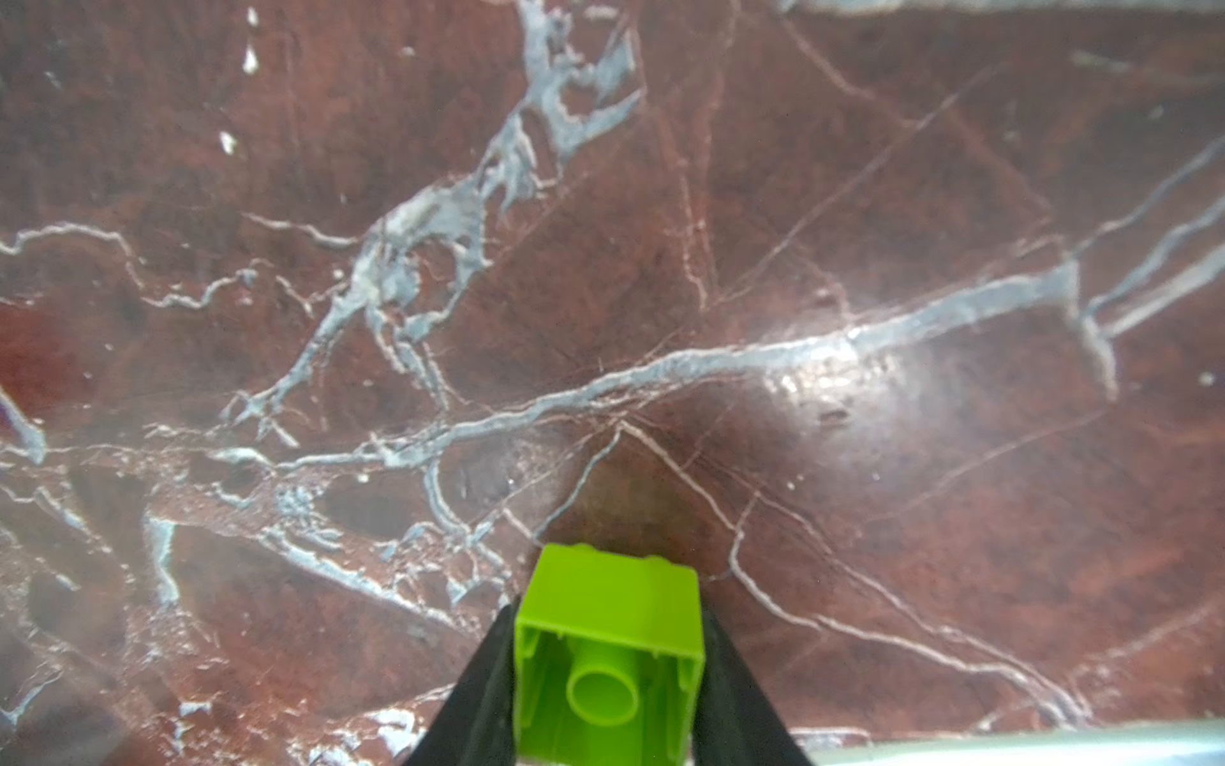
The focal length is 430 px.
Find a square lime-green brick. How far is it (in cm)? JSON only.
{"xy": [610, 613], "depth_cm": 7.6}
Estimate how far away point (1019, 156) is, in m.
0.064
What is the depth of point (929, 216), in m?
0.068
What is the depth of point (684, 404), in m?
0.083
